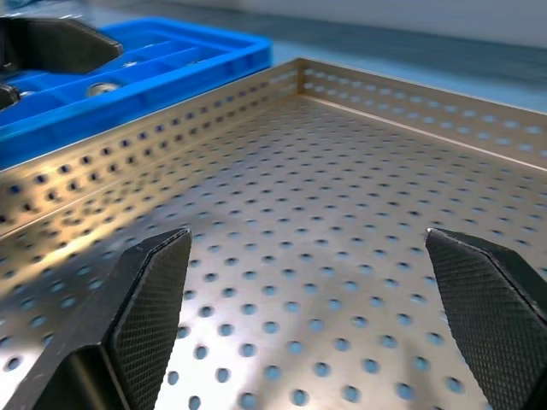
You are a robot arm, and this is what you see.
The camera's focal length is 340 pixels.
Input: What's farther from the viewpoint: the spot at pixel 338,202 or the spot at pixel 380,385?
Output: The spot at pixel 338,202
Input: What is the direct line distance between the spot at pixel 338,202 and the spot at pixel 380,385? No need to be exact.
Output: 0.12 m
Input: camera to the spot at pixel 462,231 longer than camera to the spot at pixel 298,190?
Output: No
Input: Is the spot at pixel 116,147 nearer the camera than the spot at pixel 316,307, or is it the reverse?
Output: The spot at pixel 316,307
Input: What's the distance to the spot at pixel 484,227 from the camera position? No need to be exact.
Output: 0.20 m
Input: how far away is the spot at pixel 316,307 from the spot at pixel 462,231
No need to be exact.
Output: 0.11 m
